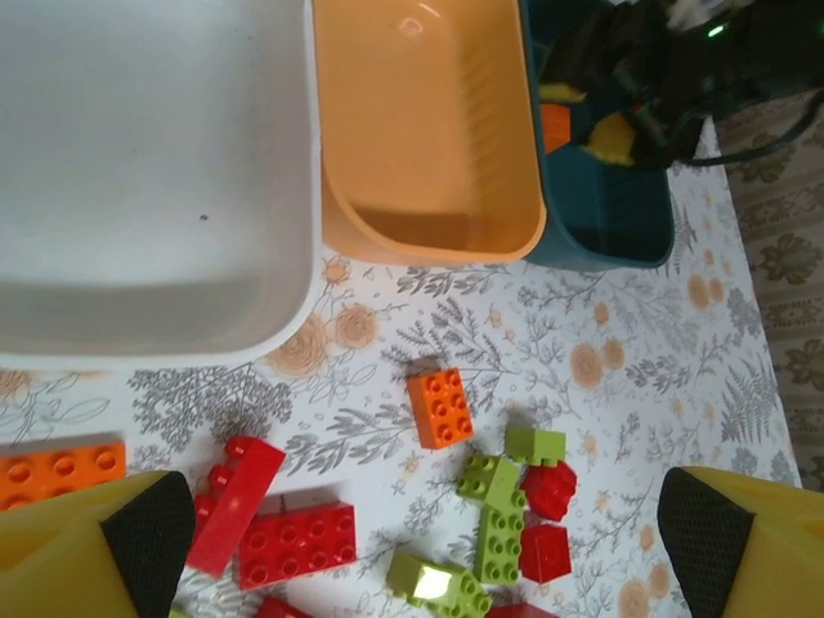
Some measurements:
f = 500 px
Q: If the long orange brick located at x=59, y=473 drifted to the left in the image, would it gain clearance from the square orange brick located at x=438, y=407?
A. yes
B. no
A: A
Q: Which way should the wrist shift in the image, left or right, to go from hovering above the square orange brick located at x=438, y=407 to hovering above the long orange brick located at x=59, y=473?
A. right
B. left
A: B
